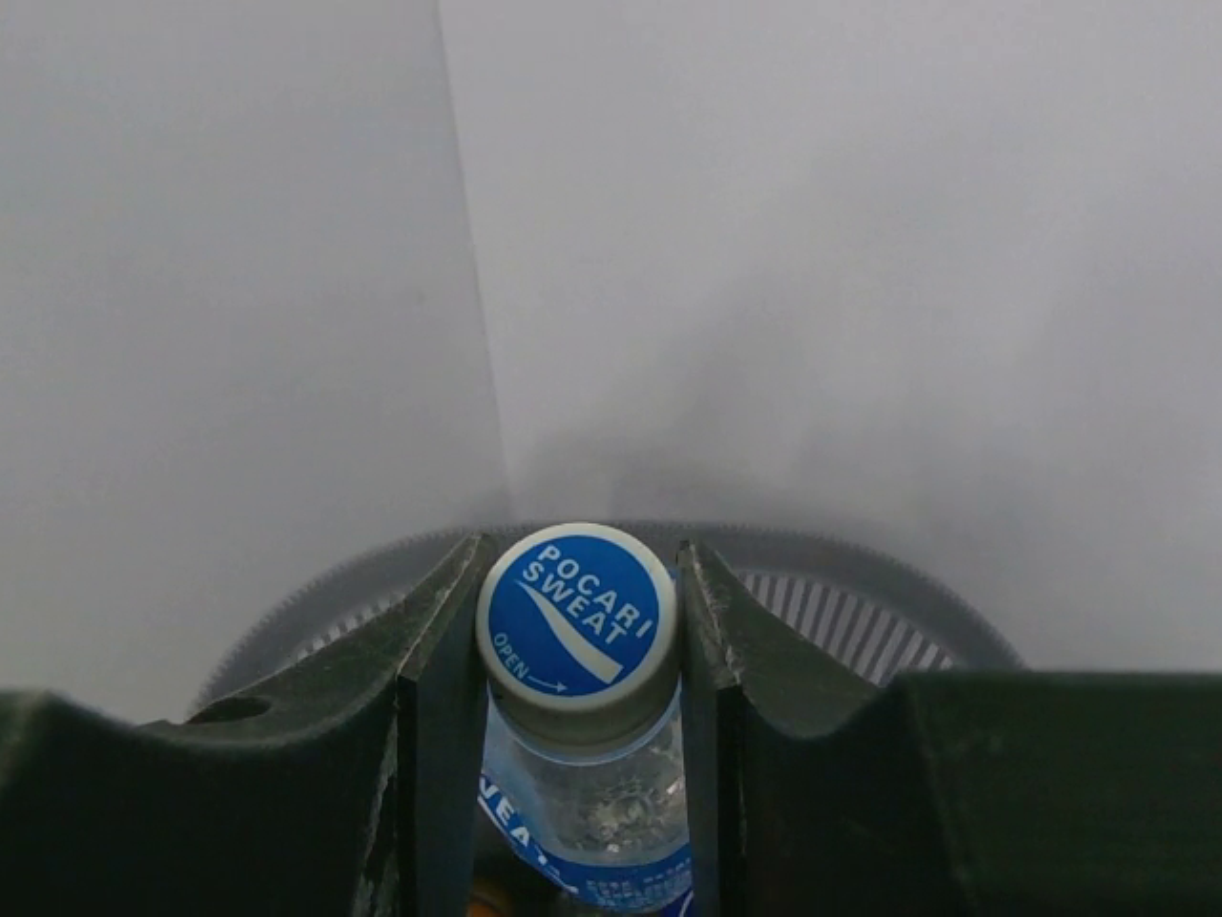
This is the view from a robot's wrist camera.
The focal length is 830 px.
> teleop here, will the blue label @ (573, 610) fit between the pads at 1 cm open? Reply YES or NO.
NO
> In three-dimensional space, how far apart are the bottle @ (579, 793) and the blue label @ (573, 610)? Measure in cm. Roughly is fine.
~4 cm
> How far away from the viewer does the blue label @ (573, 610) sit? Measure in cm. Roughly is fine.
~12 cm
